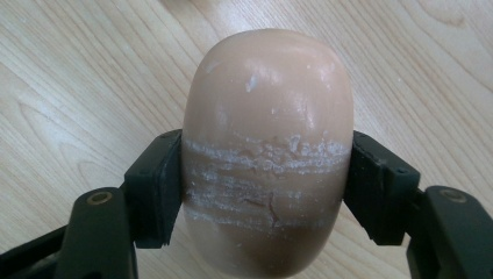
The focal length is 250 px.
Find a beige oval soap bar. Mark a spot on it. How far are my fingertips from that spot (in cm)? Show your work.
Where the fingertips would meet: pixel (266, 154), depth ≈ 11.2 cm
Beige oval soap bar: pixel (268, 124), depth ≈ 7.2 cm
Ahead = object depth − fingertip depth = 7.2 − 11.2 = -4.0 cm
Right of the fingertips ≈ -0.3 cm
Down from the fingertips ≈ -1.1 cm
Distance = √(ahead² + right² + down²) = √((-4.0)² + (-0.3)² + (-1.1)²) = 4.2 cm
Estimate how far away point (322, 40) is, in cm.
14.5
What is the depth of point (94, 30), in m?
0.14
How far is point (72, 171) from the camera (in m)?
0.15
